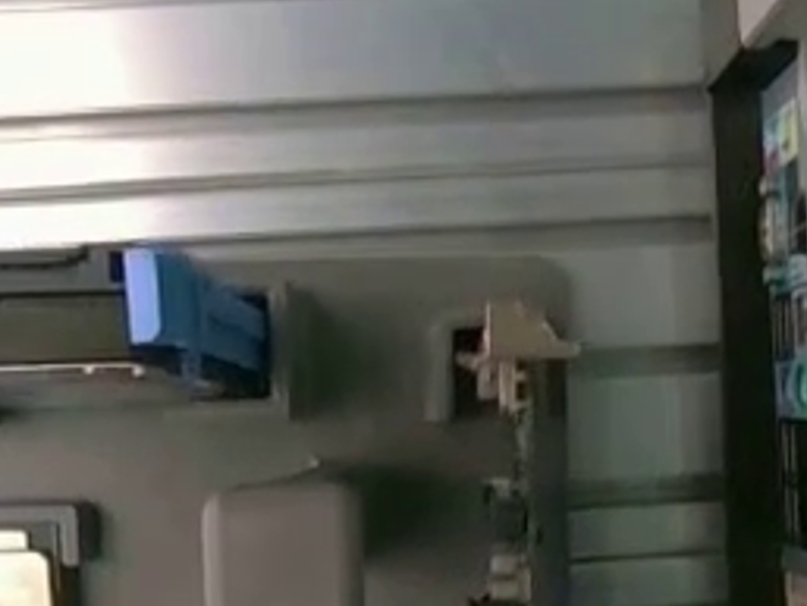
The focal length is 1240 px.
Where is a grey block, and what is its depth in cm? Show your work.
Position in the image: (284, 541)
Edges: (202, 555), (362, 555)
Size in the image = 362 - 202 = 160 px
True size ≈ 3.0 cm
Distance = focal length * true size / size in the image = 1240 * 3.0 / 160 = 23.2 cm
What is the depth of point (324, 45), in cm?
37.1
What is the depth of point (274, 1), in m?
0.37
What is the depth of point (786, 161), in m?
0.34
